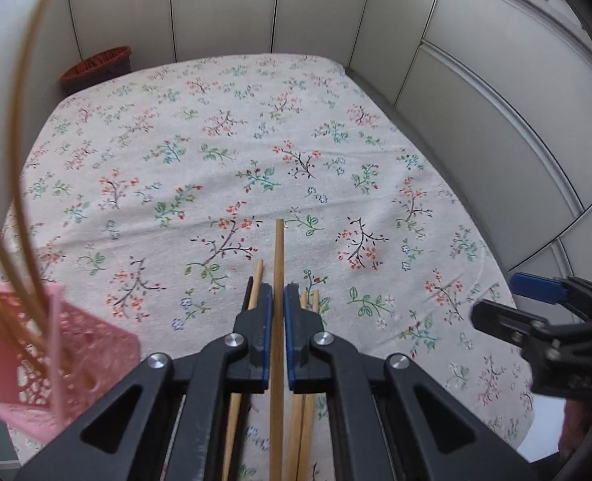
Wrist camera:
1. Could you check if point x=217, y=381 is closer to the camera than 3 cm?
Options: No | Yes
No
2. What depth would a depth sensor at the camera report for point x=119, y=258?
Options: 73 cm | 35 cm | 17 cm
17 cm
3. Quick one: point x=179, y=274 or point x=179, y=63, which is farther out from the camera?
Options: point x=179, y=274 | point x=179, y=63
point x=179, y=63
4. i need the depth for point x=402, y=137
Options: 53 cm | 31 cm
31 cm
